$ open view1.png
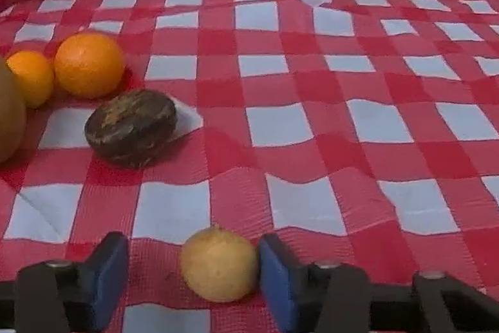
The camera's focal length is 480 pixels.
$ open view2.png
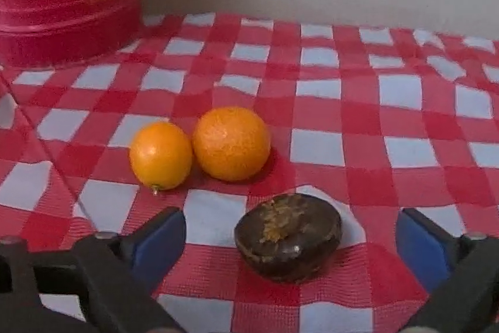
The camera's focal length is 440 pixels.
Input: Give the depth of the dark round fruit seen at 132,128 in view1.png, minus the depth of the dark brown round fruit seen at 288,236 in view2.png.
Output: 1.7 in
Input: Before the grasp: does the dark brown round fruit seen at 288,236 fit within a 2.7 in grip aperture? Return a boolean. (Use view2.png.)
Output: True
